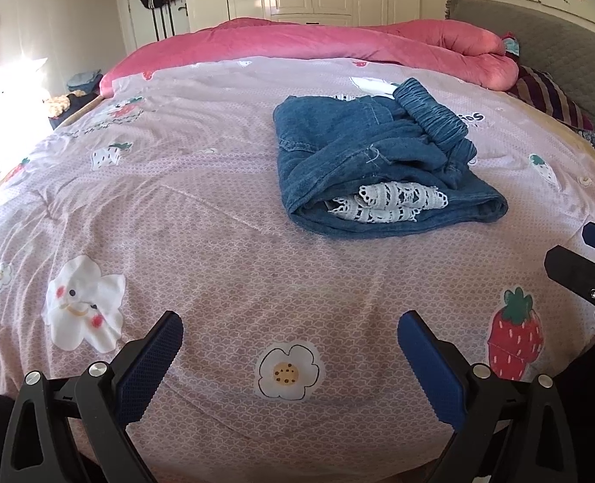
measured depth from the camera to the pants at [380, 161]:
149 mm
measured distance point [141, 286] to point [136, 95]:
625 mm
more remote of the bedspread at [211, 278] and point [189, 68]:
point [189, 68]
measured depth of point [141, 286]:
151 mm
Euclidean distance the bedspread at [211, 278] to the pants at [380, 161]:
125 mm
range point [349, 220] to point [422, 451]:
146 mm
